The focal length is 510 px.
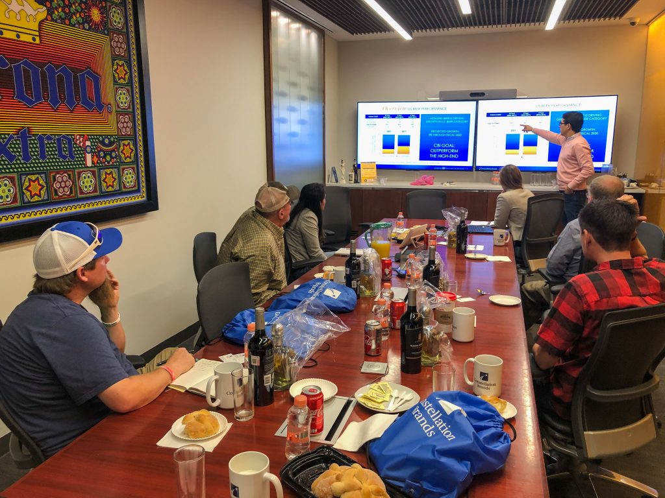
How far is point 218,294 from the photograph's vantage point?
242 cm

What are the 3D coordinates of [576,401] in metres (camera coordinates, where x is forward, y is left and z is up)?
(1.91, -0.92, -0.57)

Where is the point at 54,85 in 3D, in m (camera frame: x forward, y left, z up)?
(2.78, 1.52, 0.89)

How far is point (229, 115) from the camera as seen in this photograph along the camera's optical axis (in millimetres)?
4656

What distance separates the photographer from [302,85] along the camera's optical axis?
20.3 feet

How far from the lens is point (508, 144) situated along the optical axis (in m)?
6.90

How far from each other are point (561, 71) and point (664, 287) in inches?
223

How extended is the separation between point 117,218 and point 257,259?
1.10 metres

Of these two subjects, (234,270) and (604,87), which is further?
(604,87)

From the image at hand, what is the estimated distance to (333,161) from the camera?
25.1 feet

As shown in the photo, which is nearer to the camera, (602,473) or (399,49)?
(602,473)

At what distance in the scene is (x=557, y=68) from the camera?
6723mm

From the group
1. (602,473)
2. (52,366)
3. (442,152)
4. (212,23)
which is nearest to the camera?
(52,366)

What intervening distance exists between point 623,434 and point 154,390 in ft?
5.68

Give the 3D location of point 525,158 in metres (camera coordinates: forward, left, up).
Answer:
(6.89, -2.61, 1.23)

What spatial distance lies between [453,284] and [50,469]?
1.98 metres

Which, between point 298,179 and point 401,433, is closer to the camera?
point 401,433

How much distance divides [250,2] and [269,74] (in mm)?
691

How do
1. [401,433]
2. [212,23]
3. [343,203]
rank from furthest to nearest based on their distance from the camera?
1. [343,203]
2. [212,23]
3. [401,433]

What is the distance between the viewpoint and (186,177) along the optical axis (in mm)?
4074

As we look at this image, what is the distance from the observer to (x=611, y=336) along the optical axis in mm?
1746

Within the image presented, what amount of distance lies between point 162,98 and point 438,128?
440cm

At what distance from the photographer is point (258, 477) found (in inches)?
42.4
